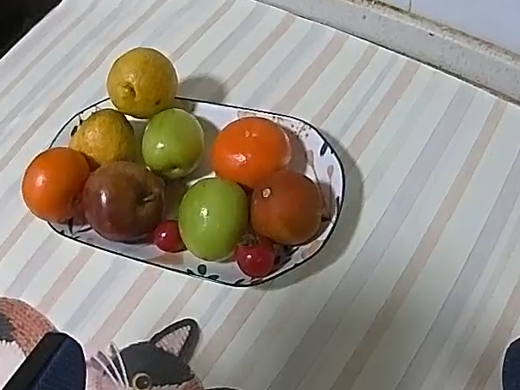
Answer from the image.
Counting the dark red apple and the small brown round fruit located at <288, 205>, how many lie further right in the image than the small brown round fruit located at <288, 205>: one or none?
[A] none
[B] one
A
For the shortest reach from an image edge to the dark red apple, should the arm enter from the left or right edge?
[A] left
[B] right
A
